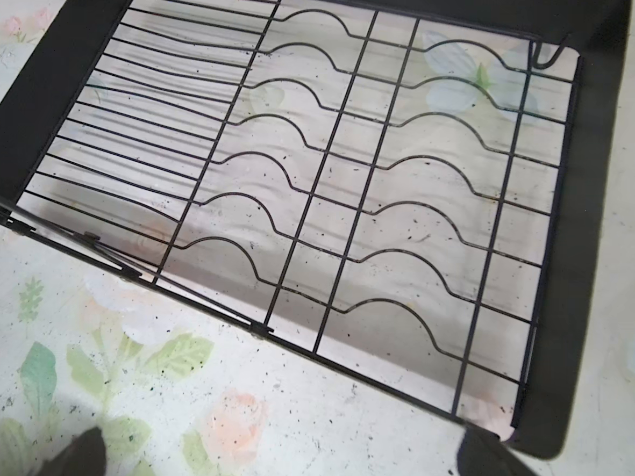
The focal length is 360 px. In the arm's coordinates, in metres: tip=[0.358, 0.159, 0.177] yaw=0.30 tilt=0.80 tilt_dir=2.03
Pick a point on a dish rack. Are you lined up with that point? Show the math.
Dish rack: at (305, 129)
Going straight down, the gripper lands at: (316, 402)
Gap right in the picture ≈ -0.002 m
Gap up in the picture ≈ 0.197 m
Picture right, in the arm's axes = (cos(yaw), sin(yaw)) = (cos(0.30), sin(0.30)) = (0.955, 0.296)
Picture up, in the arm's axes = (-sin(yaw), cos(yaw)) = (-0.296, 0.955)
Move = gap right × picture right + gap up × picture up = -0.002 × (0.955, 0.296) + 0.197 × (-0.296, 0.955) = (-0.060, 0.188) m
Goal = tip + move = (0.358, 0.159) + (-0.060, 0.188) = (0.298, 0.347) m
Distance to move = √((-0.060)² + 0.188²) = 0.197 m
Lined up (within 0.02 m)? 0.197 ≥ 0.02, so no
